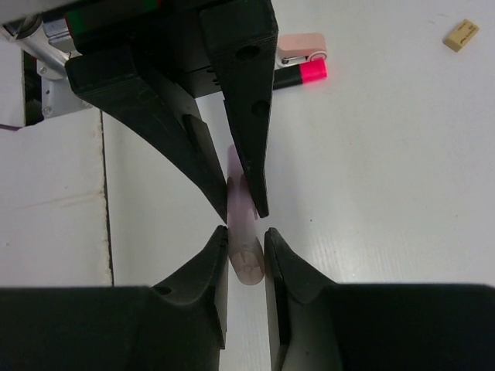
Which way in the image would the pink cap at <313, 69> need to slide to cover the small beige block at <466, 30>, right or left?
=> right
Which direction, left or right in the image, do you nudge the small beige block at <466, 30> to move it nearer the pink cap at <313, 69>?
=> left
